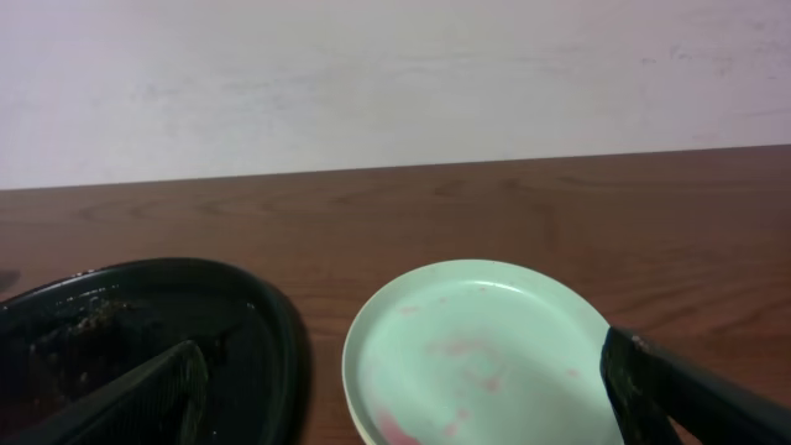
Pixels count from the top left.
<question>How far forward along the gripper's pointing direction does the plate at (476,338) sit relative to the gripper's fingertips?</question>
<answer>16.5 centimetres</answer>
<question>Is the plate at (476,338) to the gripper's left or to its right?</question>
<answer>right</answer>
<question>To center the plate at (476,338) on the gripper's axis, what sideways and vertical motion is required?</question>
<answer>6.2 centimetres to the right, 13.3 centimetres down</answer>
